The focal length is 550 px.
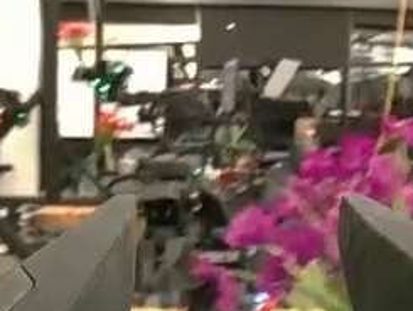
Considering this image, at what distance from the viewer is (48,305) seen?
0.064 metres

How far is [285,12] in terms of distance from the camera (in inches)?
149.45

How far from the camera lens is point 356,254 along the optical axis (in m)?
0.100

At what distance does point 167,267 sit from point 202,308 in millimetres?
220

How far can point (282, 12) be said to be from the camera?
3.795 metres

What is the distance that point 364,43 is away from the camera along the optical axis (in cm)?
389.0

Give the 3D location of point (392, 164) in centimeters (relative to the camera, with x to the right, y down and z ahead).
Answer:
(11.2, 0.5, 33.3)

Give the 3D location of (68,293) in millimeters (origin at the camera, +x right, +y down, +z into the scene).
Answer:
(-17, 17, 67)

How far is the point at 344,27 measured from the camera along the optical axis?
3.811m

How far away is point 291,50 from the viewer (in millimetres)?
3799

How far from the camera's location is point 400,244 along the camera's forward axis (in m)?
0.085

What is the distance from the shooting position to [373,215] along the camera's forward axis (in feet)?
0.318

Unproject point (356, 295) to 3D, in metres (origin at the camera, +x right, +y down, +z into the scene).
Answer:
(0.027, 0.025, 0.100)
